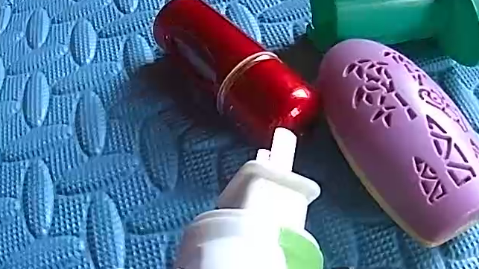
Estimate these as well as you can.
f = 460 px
The distance from the camera to the red cylinder at (250, 84) is 14.1cm.
A grasp on the red cylinder at (250, 84) requires a jaw opening of about 2.3cm.
The purple roller at (412, 147) sits 11.9cm from the camera.
